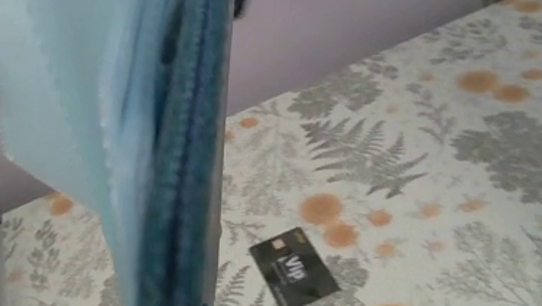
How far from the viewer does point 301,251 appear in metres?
0.581

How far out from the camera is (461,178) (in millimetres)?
612

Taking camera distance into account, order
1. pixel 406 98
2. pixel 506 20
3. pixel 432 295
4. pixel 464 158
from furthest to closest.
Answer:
pixel 506 20 → pixel 406 98 → pixel 464 158 → pixel 432 295

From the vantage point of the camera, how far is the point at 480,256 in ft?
1.774

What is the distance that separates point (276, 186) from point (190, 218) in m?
0.588

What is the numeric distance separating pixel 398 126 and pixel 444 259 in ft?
0.602

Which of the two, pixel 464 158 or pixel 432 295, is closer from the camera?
pixel 432 295

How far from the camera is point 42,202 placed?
71.6 centimetres

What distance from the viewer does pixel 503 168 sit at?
61.0 centimetres

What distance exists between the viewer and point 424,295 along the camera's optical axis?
0.522 meters

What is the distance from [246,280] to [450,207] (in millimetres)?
193

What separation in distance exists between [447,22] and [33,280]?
62.1 cm

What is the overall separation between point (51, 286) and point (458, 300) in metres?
0.379

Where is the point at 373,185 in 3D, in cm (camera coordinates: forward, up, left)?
(62.6, -3.1, -9.5)

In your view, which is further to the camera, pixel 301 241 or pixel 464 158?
pixel 464 158

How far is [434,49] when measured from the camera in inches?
30.75

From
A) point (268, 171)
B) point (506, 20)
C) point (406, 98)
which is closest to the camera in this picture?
point (268, 171)

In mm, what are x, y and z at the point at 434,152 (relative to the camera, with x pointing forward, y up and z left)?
(644, 1, -156)

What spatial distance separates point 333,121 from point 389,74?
0.334ft

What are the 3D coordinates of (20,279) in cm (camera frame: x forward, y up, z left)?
(62.3, -13.4, 26.4)

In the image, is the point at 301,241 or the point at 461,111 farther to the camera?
the point at 461,111

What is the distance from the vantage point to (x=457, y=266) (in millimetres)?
538

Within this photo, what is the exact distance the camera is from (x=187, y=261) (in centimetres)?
6.6
